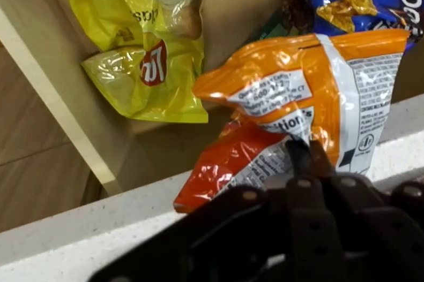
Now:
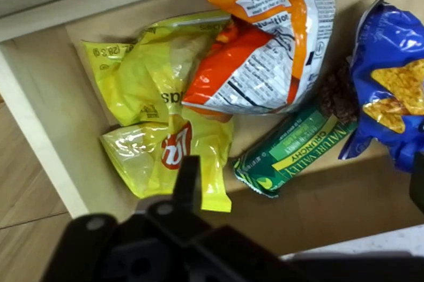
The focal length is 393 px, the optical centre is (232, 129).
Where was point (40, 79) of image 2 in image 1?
[19, 6]
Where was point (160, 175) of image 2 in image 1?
[141, 94]
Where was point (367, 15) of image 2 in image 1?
out of view
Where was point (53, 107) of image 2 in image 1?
[34, 33]
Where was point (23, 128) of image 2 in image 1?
[10, 51]
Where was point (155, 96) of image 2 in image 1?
[128, 17]
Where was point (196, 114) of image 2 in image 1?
[168, 32]
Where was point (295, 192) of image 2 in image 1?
hidden
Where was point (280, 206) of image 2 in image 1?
hidden
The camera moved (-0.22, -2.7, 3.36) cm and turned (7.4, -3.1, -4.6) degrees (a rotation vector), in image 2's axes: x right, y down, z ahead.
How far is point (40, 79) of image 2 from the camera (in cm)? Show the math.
In image 1: (19, 6)
Lens distortion: small
Without the rotation = (19, 6) rotated by (-7.4, 3.1, 4.6) degrees = (60, 48)
Disparity in y = 48 − 79 = -31 px
Pixels from centre = 48 − 129 = -81 px
Depth = (focal length × move down − pixels from centre × move ahead) / disparity = (393 × (-2.7) − (-81) × 3.36) / (-31) = (-1061.1 − (-272.16)) / (-31) = -788.94 / (-31) = 25.4 cm
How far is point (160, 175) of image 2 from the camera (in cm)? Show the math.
In image 1: (141, 94)
Lens distortion: small
Without the rotation = (141, 94) rotated by (-7.4, 3.1, 4.6) degrees = (165, 139)
Disparity in y = 139 − 175 = -36 px
Pixels from centre = 139 − 129 = 10 px
Depth = (focal length × move down − pixels from centre × move ahead) / disparity = (393 × (-2.7) − 10 × 3.36) / (-36) = (-1061.1 − 33.6) / (-36) = -1094.7 / (-36) = 30.4 cm
